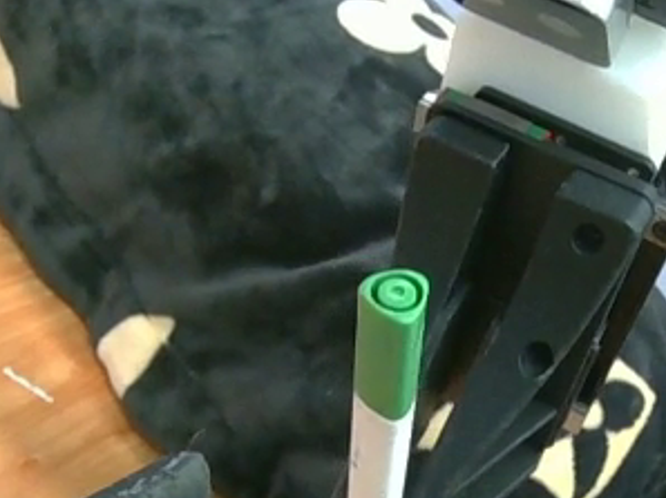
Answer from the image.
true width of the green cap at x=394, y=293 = 1.2cm
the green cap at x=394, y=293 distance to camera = 15.1cm
